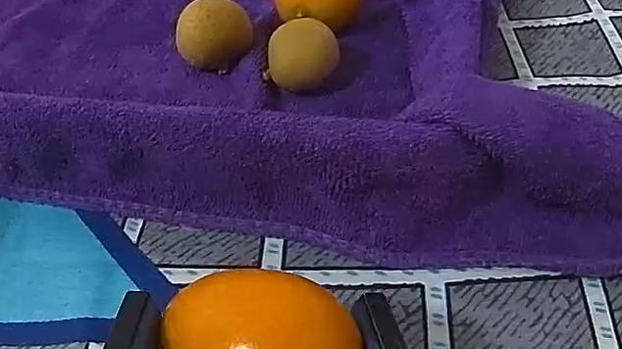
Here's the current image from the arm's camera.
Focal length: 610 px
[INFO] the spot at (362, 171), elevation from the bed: 1 inch
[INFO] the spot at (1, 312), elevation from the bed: 0 inches
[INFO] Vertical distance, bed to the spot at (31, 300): 0 inches
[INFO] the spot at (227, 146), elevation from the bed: 1 inch
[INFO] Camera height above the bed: 5 inches
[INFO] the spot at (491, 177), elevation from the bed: 1 inch
